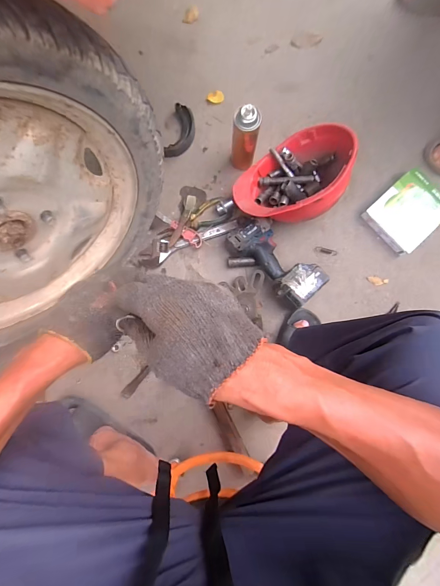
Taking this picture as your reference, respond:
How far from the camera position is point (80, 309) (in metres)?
0.343

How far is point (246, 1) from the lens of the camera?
80.4 centimetres

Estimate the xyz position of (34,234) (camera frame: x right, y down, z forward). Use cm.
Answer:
(-26.6, -8.4, 43.6)

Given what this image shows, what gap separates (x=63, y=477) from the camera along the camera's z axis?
45.1cm

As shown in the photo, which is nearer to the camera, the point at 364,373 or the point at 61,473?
the point at 364,373

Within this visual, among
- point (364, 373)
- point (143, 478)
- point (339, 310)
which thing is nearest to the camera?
point (364, 373)

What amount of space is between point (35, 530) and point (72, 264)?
15.33 inches

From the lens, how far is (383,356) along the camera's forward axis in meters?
0.299

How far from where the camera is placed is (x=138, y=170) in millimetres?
455

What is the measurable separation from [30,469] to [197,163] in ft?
2.395

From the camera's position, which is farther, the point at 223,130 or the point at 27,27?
the point at 223,130

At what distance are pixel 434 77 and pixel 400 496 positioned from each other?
99.2 cm

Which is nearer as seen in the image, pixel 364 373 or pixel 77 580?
pixel 364 373

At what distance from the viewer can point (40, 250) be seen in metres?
0.462

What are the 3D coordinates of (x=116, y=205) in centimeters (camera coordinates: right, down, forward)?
(-17.6, -14.9, 51.3)

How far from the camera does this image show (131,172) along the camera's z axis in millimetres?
456

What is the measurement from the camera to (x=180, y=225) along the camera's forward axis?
750 millimetres

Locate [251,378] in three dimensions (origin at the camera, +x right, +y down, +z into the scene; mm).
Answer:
(25, 67, 235)

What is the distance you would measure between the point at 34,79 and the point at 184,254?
508mm

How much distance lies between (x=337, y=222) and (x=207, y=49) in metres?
0.593

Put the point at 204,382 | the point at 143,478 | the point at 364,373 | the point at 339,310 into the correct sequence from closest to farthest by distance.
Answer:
the point at 204,382
the point at 364,373
the point at 143,478
the point at 339,310

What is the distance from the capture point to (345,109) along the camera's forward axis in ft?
2.671

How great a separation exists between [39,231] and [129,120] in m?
0.204
